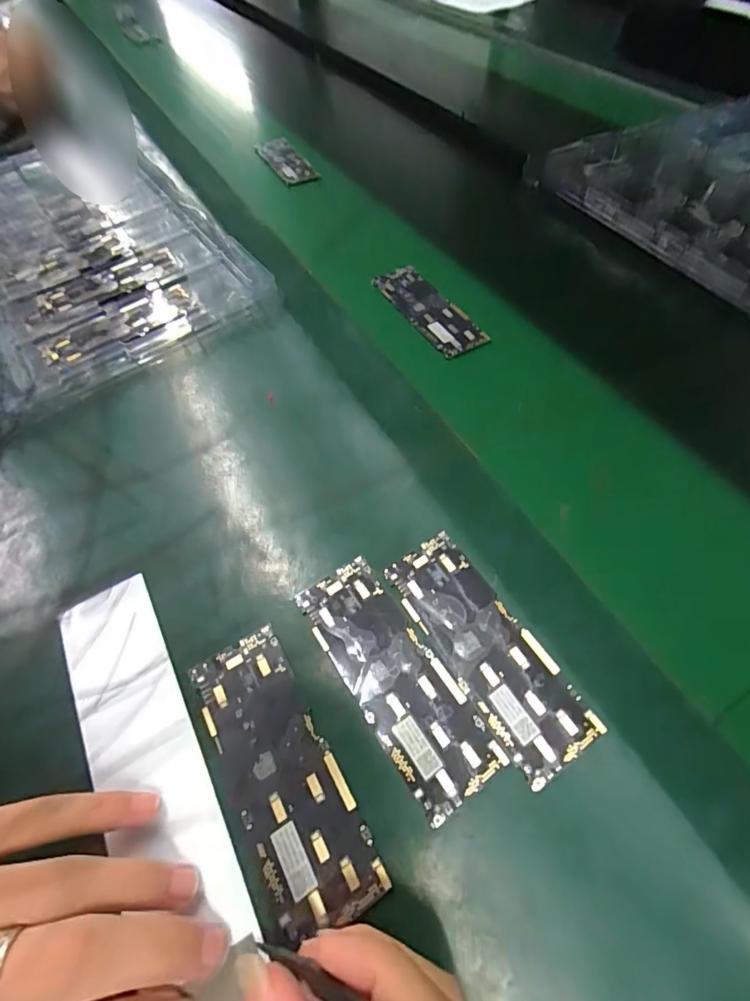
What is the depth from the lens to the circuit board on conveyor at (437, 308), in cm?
38.2
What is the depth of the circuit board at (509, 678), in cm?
22.2
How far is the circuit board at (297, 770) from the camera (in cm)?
19.7
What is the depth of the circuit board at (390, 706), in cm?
21.7
